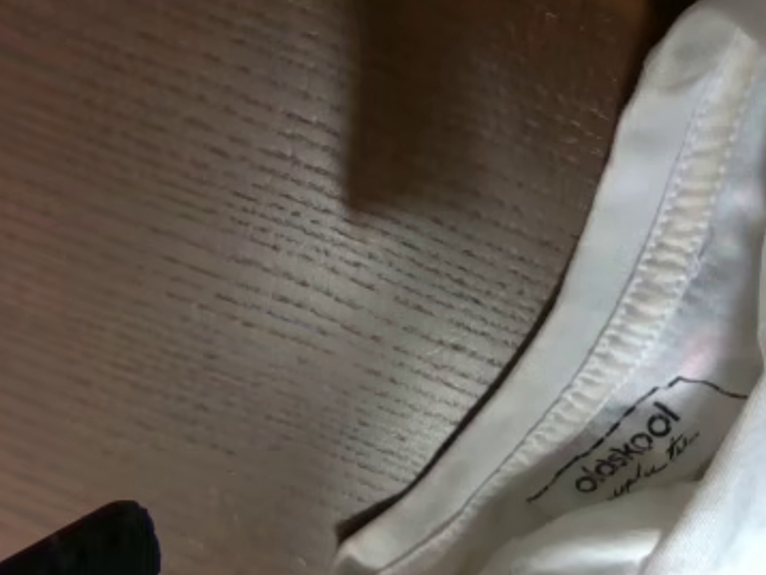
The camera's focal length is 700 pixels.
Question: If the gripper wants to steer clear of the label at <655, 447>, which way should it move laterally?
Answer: Left.

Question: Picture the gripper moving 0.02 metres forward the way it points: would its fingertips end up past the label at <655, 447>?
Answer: No.

